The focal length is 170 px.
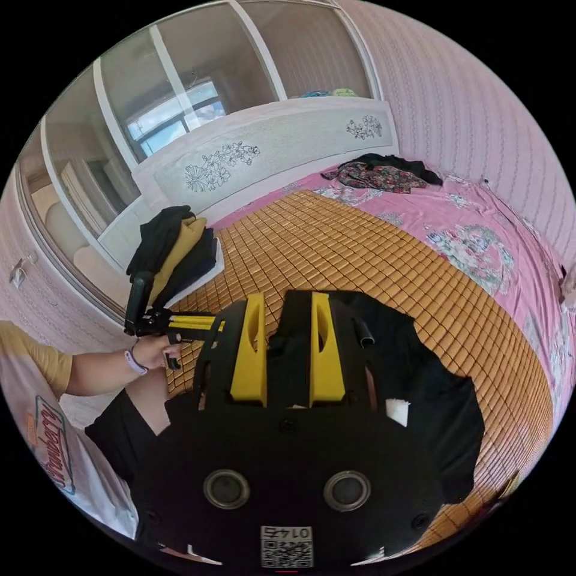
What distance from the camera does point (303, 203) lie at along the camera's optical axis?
722 millimetres

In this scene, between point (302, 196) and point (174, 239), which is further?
point (302, 196)

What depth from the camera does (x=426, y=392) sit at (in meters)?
0.204

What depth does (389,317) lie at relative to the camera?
12.01 inches

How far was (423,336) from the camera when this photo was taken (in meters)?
0.267

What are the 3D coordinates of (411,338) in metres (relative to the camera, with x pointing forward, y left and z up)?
(0.268, -0.235, -0.086)

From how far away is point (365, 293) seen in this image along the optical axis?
36.2 centimetres

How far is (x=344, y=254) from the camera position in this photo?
0.450 meters

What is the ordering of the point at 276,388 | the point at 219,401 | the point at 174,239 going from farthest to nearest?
the point at 174,239
the point at 276,388
the point at 219,401

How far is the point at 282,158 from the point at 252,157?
0.180 metres

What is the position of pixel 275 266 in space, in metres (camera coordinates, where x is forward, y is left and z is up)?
(0.500, 0.042, 0.083)

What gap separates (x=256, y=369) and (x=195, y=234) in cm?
47.8

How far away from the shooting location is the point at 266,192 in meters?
0.886

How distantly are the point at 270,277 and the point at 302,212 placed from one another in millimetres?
367

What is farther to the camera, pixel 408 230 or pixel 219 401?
pixel 408 230

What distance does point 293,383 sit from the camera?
0.925 feet

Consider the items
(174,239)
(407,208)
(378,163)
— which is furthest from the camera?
(378,163)

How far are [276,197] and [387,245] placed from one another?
67.4 cm

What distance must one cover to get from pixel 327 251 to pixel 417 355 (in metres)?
0.354

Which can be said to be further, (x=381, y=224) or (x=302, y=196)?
(x=302, y=196)

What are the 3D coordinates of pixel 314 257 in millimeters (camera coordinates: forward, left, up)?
(476, -70, 104)

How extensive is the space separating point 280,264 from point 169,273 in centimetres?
34.6

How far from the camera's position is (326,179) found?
86.0cm
